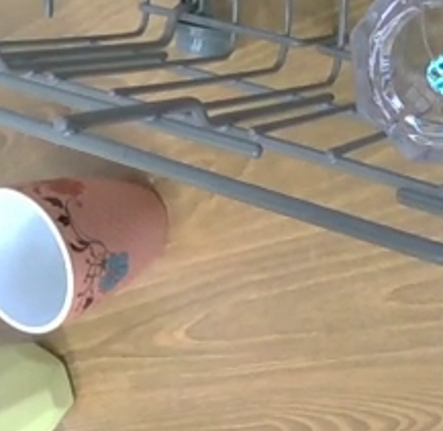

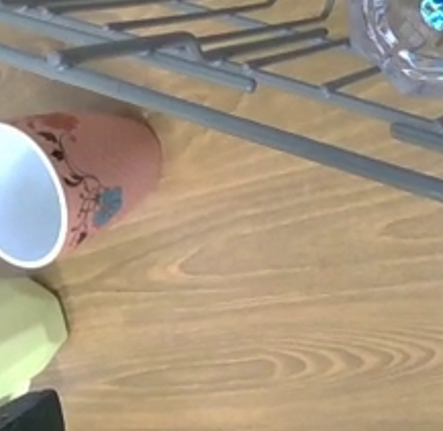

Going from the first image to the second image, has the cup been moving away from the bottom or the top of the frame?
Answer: the bottom
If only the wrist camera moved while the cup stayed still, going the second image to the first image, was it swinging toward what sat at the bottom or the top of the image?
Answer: the top
